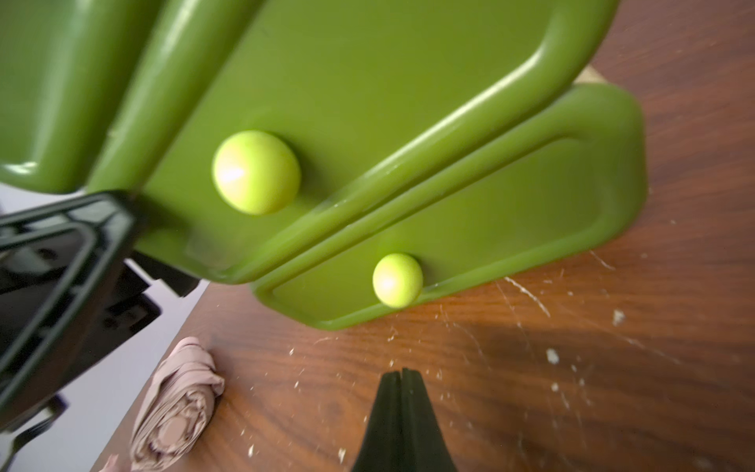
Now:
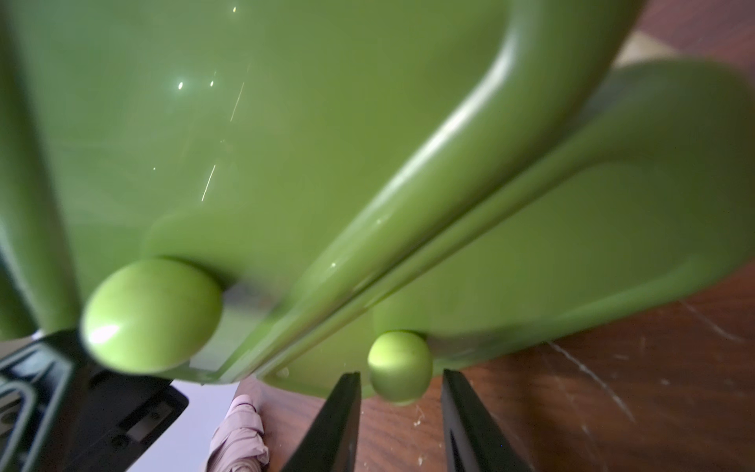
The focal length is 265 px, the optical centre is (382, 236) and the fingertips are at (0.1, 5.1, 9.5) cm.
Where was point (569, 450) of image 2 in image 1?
[506, 337]
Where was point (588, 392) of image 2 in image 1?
[523, 303]
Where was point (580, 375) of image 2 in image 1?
[521, 294]
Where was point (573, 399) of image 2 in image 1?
[513, 308]
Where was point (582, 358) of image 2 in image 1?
[523, 284]
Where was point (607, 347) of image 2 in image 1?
[540, 276]
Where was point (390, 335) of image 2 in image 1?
[393, 255]
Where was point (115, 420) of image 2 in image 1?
[104, 305]
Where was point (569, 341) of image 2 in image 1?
[517, 274]
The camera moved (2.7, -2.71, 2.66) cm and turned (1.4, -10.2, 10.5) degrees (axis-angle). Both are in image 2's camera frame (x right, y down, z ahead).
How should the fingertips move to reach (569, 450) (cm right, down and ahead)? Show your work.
Match in image 1: (506, 337)
Lens distortion: small
With the camera's turn undone = (506, 337) rotated by (-1.4, 10.2, -10.5) degrees = (591, 325)
Disparity in y = 325 − 450 = -125 px
Pixels from centre = 325 − 236 = 89 px
Depth = (focal length × move down − pixels from centre × move ahead) / disparity = (265 × (-2.71) − 89 × 2.66) / (-125) = (-718.15 − 236.74) / (-125) = -954.89 / (-125) = 7.6 cm
Right of the camera ≈ 5.4 cm
Down from the camera ≈ 5.8 cm
From the fingertips = (right, down, depth) − fingertips = (5.4, 5.8, 7.6) − (0.1, 5.1, 9.5) = (5.3, 0.7, -1.9) cm
If I closed now, would that point be between the fingertips? no
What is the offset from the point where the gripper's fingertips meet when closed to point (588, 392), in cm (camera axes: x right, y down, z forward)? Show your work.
Match in image 1: (523, 303)
Lens distortion: small
With the camera's turn undone = (523, 303) rotated by (-1.4, 10.2, -10.5) degrees = (604, 284)
Disparity in y = 284 − 392 = -108 px
Pixels from centre = 284 − 236 = 48 px
Depth = (focal length × move down − pixels from centre × move ahead) / disparity = (265 × (-2.71) − 48 × 2.66) / (-108) = (-718.15 − 127.68) / (-108) = -845.83 / (-108) = 7.8 cm
Right of the camera ≈ 6.1 cm
Down from the camera ≈ 4.3 cm
From the fingertips = (right, down, depth) − fingertips = (6.1, 4.3, 7.8) − (0.1, 5.1, 9.5) = (6.0, -0.8, -1.7) cm
If I closed now, would that point be between the fingertips? no
